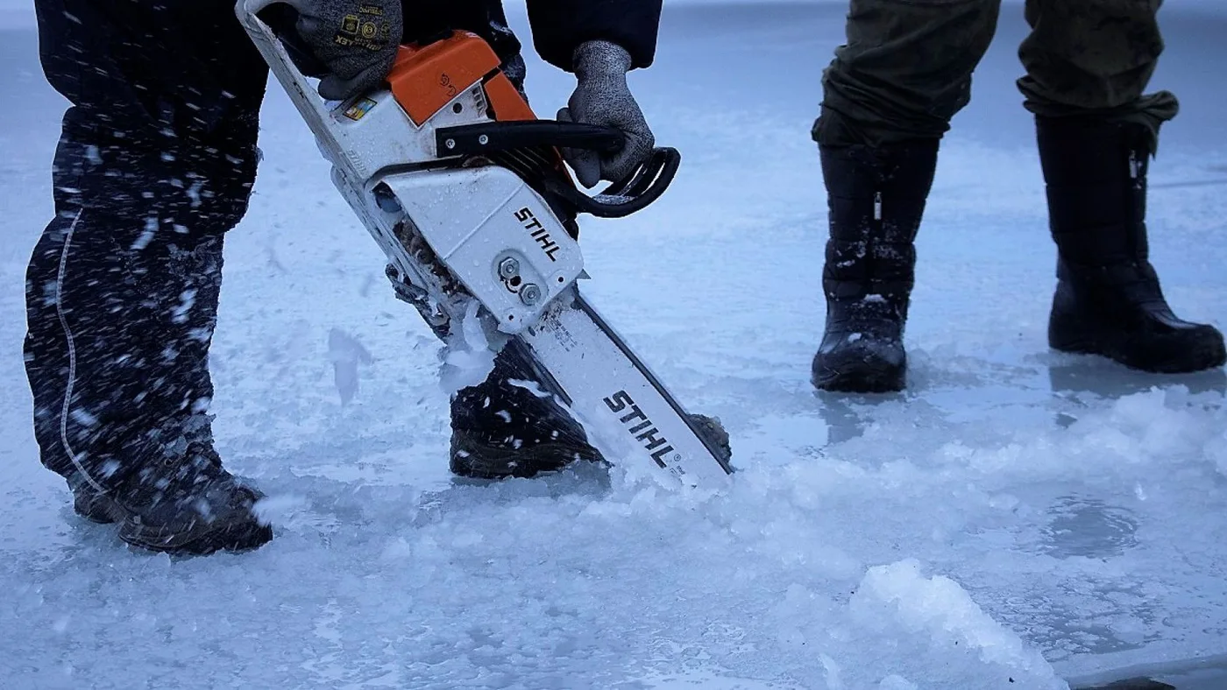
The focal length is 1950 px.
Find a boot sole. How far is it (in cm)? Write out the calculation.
Location: (196, 538)
Opposite edges: (119, 537), (272, 537)
Size in the image = 272 - 119 = 153 px
True size ~ 18.7 cm
Distance from the camera = focal length * true size / size in the image = 1950 * 18.7 / 153 = 238.3 cm
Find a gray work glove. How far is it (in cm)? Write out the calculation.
Location: (605, 112)
Opposite edges: (598, 40), (613, 181)
Size in the image = sqrt((613 - 598)**2 + (181 - 40)**2) = 142 px
True size ~ 17.7 cm
Distance from the camera = focal length * true size / size in the image = 1950 * 17.7 / 142 = 243.1 cm
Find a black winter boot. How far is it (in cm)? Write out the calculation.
Location: (870, 263)
Opposite edges: (855, 390), (885, 150)
Size in the image = sqrt((885 - 855)**2 + (390 - 150)**2) = 242 px
True size ~ 39.2 cm
Distance from the camera = focal length * true size / size in the image = 1950 * 39.2 / 242 = 315.9 cm
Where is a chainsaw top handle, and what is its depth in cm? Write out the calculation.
Location: (568, 137)
Opposite edges: (441, 128), (669, 184)
Size in the image = sqrt((669 - 441)**2 + (184 - 128)**2) = 235 px
True size ~ 28.6 cm
Distance from the camera = focal length * true size / size in the image = 1950 * 28.6 / 235 = 237.3 cm
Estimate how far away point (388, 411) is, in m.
2.94
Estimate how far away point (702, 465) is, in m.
2.46
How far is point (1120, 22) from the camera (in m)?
3.15
